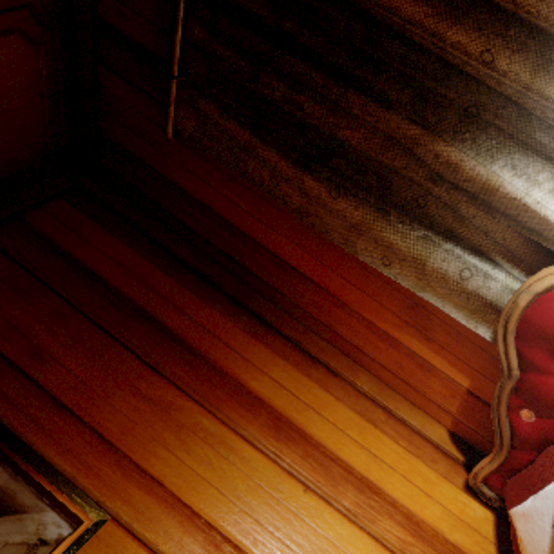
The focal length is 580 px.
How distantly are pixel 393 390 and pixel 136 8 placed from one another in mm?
1622

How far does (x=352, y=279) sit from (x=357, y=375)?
42cm

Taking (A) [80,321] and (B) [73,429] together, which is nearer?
(B) [73,429]

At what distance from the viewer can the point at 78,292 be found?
2236 mm

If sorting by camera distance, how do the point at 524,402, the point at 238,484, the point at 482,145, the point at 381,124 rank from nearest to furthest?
the point at 482,145
the point at 381,124
the point at 524,402
the point at 238,484

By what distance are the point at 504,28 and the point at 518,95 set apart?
0.48ft

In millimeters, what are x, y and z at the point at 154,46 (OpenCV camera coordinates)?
(-399, -767, 2101)

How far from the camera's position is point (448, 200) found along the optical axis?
1.62 metres

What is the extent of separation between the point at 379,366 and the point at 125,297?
3.29ft

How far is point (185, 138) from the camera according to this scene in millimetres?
2057

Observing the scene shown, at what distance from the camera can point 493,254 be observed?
159 centimetres

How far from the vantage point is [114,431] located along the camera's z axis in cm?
188

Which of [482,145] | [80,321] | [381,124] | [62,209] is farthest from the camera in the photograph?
[62,209]

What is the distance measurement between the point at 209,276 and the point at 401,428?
0.99 metres

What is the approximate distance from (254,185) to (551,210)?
38.2 inches

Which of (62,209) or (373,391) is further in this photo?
(62,209)

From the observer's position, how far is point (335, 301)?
2178mm

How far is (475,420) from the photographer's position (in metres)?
2.04

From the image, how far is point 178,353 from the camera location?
2.14 metres

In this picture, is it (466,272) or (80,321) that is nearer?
(466,272)

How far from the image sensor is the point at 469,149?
4.63ft

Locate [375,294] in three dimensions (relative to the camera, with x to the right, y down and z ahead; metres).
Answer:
(0.36, 0.07, 2.04)

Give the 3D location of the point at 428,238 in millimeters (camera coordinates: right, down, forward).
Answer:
(455, -109, 1701)
